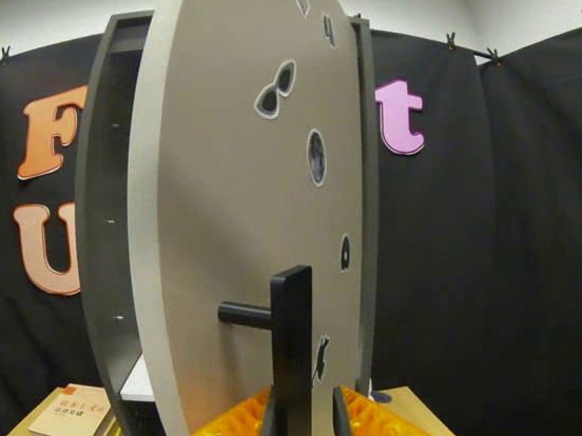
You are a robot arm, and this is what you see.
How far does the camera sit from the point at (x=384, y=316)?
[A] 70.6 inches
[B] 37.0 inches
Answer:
B
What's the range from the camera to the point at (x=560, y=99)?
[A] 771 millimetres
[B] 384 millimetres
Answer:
A
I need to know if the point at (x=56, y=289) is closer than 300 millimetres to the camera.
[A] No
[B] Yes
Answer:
A
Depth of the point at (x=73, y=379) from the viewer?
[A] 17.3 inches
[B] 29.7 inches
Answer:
B
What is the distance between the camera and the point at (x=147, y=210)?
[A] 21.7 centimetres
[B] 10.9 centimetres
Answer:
B
